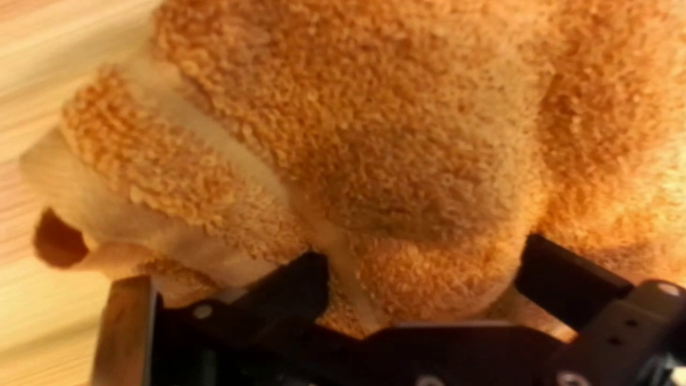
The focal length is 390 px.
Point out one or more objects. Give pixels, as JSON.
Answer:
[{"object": "towel", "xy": [386, 118]}]

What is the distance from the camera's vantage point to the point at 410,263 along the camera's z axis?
0.13m

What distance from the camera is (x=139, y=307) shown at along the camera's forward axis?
0.317 ft
